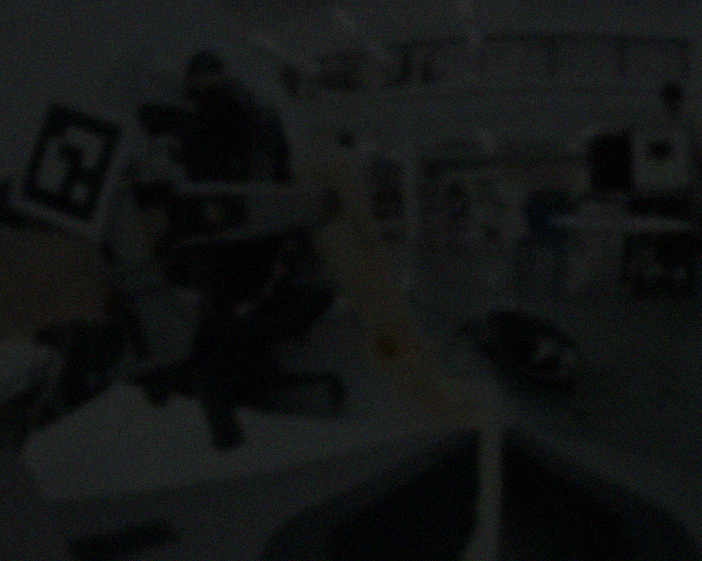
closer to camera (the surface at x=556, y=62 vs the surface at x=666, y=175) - the surface at x=666, y=175
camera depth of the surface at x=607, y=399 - 3.2 feet
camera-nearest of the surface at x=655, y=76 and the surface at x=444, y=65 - the surface at x=655, y=76
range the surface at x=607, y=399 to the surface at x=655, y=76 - 19.2 feet
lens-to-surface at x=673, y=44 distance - 10.4 feet
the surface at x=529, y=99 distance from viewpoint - 14.9 feet
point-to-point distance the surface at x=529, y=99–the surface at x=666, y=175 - 12.5 feet
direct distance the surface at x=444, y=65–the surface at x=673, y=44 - 13.5 feet
